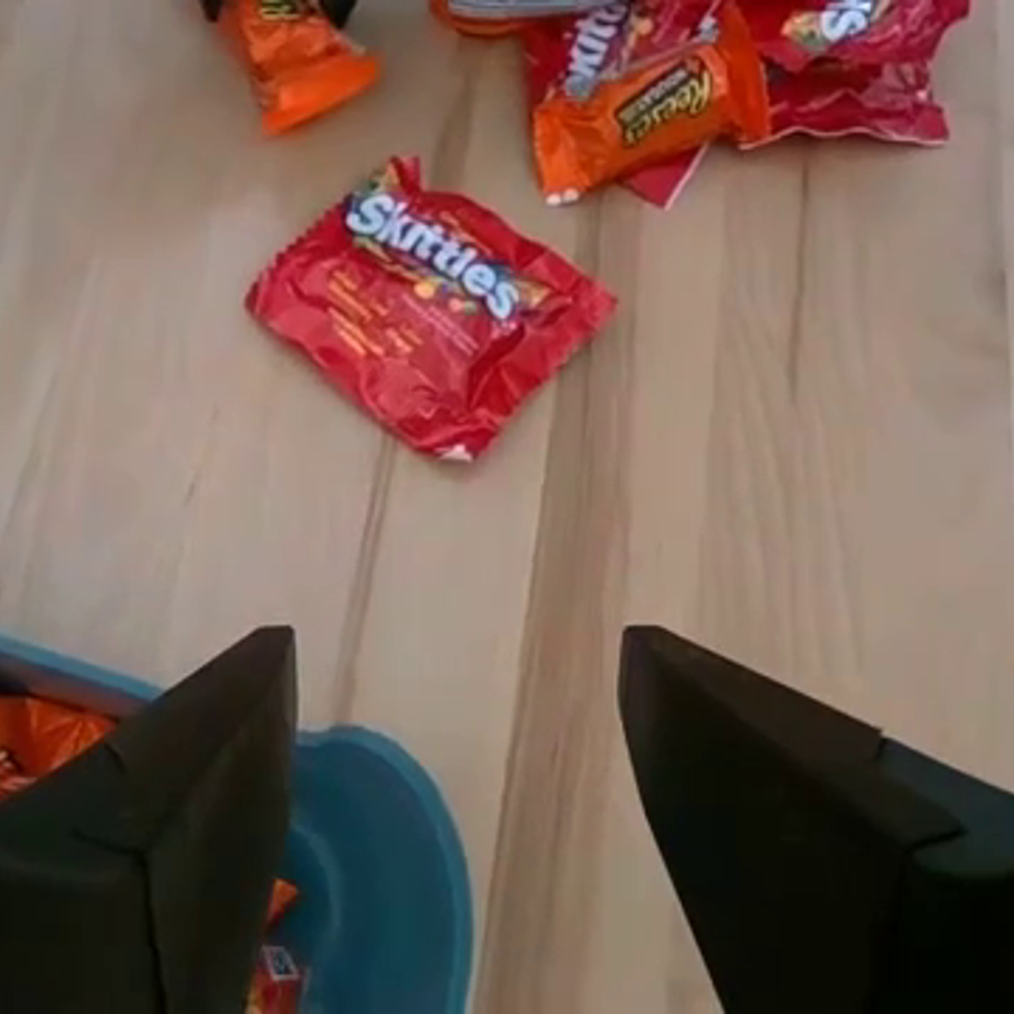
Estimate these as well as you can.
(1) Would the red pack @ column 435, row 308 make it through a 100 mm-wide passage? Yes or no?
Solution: yes
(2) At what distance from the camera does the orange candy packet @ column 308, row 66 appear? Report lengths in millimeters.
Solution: Maybe 282 mm.
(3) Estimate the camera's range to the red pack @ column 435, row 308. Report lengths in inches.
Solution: 10.3 in, roughly.
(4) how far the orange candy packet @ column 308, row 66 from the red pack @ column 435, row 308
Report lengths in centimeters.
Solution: The distance is about 9.1 cm.
